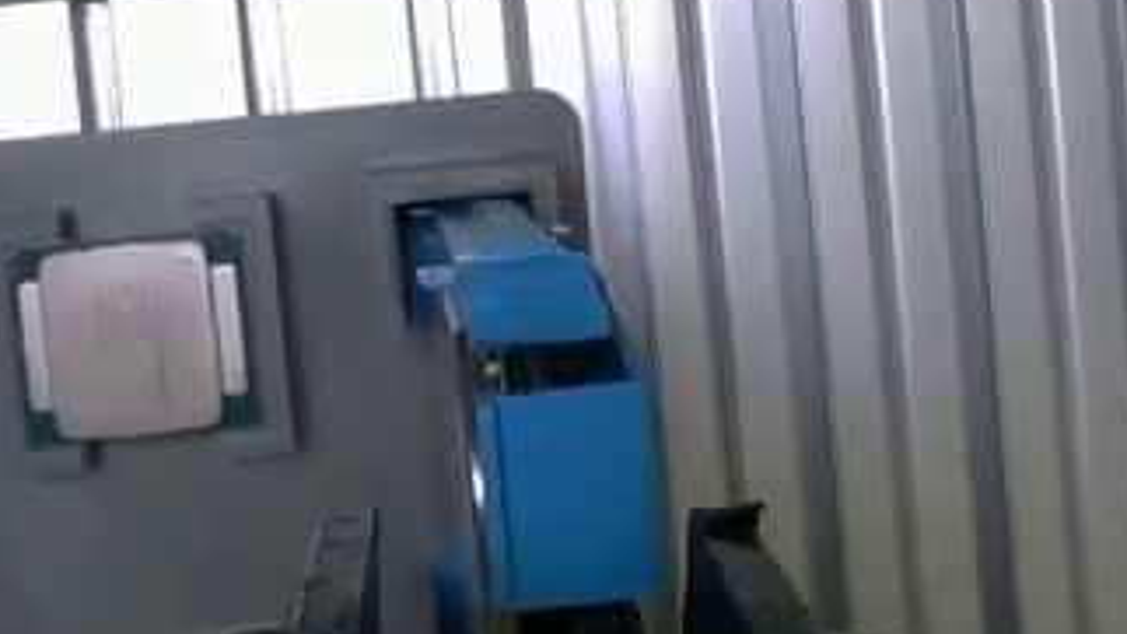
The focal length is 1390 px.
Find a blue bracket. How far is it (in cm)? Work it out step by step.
Pixel: (568, 415)
Opposite edges: (478, 417), (638, 375)
Size in pixels = sqrt((638 - 478)**2 + (417 - 375)**2) = 165 px
True size ~ 2.0 cm
Depth = focal length * true size / size in pixels = 1390 * 2.0 / 165 = 16.8 cm
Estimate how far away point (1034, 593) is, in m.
0.323
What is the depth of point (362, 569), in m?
0.142
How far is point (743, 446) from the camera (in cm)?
32.2
